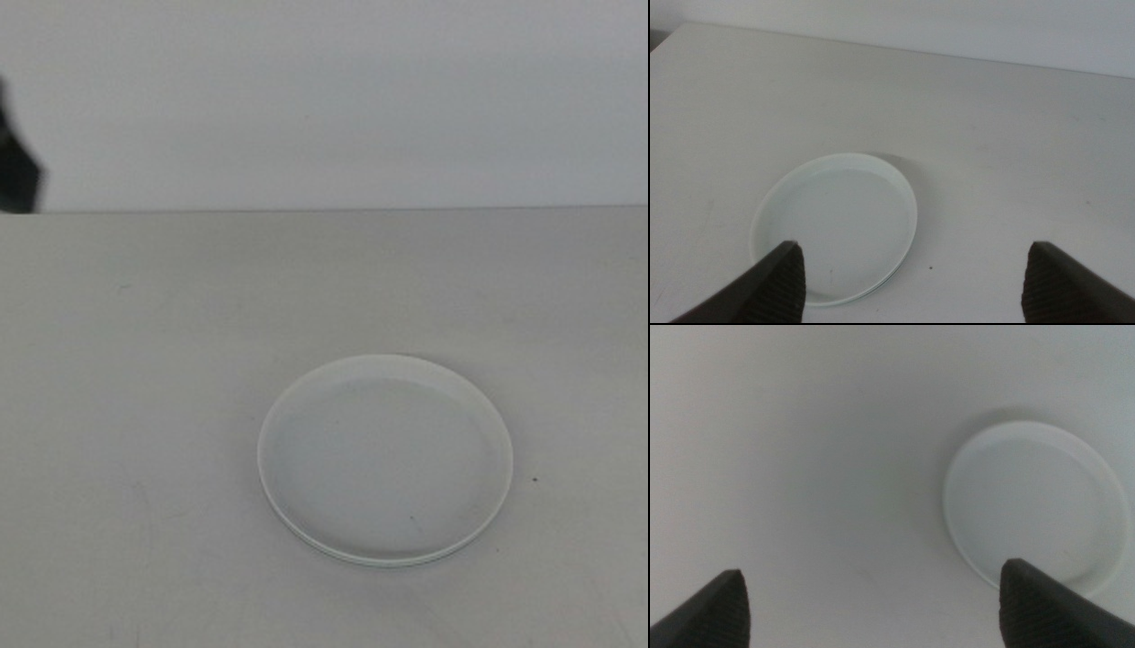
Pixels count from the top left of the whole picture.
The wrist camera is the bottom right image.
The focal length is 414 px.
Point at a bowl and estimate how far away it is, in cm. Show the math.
Position in the image: (1037, 503)
Endpoints: (942, 498), (1129, 514)
Span in the image = √((1129 − 942)² + (514 − 498)²) = 188 px
True span ≈ 21.2 cm
Depth = focal length × true span ÷ span in the image = 414 × 21.2 ÷ 188 = 46.7 cm
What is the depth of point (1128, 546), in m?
0.448
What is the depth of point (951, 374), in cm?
50.5
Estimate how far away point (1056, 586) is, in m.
0.100
